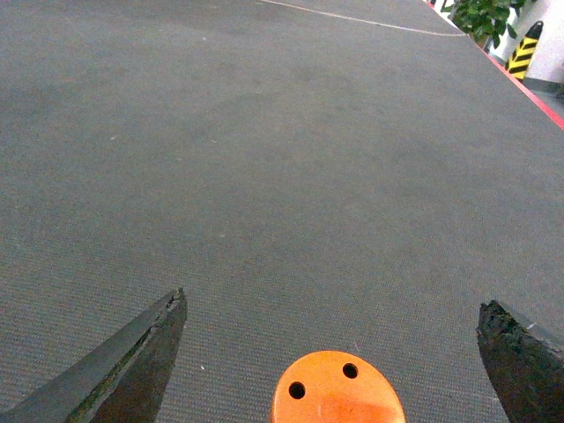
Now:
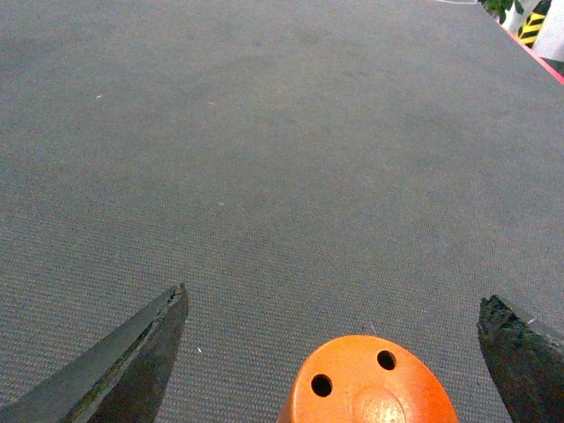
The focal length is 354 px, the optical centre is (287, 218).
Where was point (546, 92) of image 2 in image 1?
[529, 121]
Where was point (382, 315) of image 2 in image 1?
[365, 335]
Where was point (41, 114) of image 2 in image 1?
[62, 155]
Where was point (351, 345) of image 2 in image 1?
[322, 358]
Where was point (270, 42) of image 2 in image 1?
[268, 80]
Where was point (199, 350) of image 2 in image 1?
[202, 367]
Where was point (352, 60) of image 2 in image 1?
[344, 95]
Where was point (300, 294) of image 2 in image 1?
[292, 317]
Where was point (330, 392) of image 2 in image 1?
[303, 395]
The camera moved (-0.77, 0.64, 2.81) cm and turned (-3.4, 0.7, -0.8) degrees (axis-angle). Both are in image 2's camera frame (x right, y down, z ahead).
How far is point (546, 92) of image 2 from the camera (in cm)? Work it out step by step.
Same point in image 1: (529, 121)
Lens distortion: small
Corrected for the turn = (529, 121) rotated by (3.4, -0.7, 0.8) degrees = (528, 102)
Disparity in x = 528 − 546 = -18 px
Pixels from centre = 528 − 287 = 241 px
Depth = (focal length × move right − pixels from centre × move ahead) ÷ disparity = (354 × (-0.77) − 241 × 2.81) ÷ (-18) = (-272.58 − 677.21) ÷ (-18) = -949.79 ÷ (-18) = 52.8 cm
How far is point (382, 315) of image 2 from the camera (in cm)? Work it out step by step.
Same point in image 1: (365, 335)
Lens distortion: small
Corrected for the turn = (365, 335) rotated by (3.4, -0.7, 0.8) degrees = (358, 313)
Disparity in x = 358 − 382 = -24 px
Pixels from centre = 358 − 287 = 71 px
Depth = (focal length × move right − pixels from centre × move ahead) ÷ disparity = (354 × (-0.77) − 71 × 2.81) ÷ (-24) = (-272.58 − 199.51) ÷ (-24) = -472.09 ÷ (-24) = 19.7 cm
